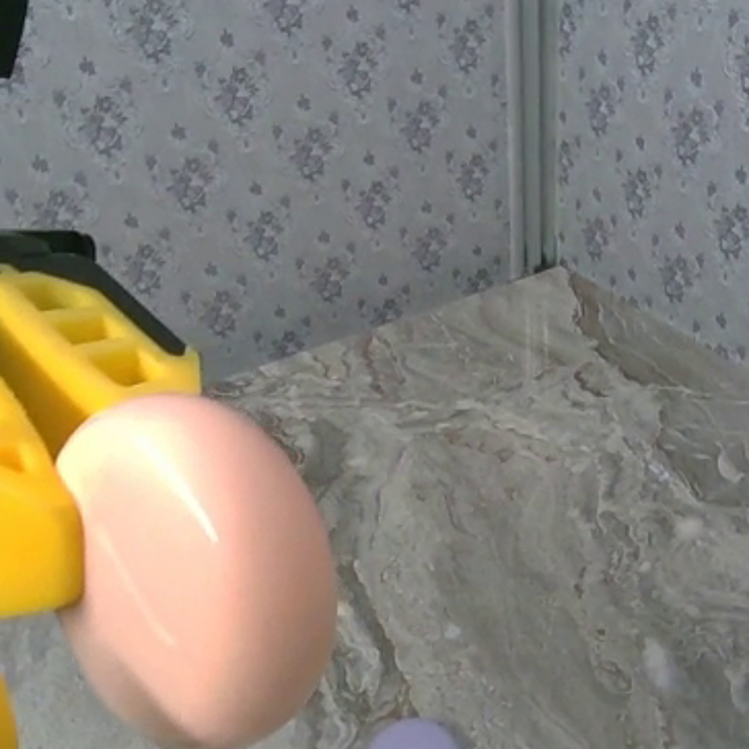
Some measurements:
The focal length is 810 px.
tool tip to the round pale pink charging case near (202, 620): 2.4 cm.
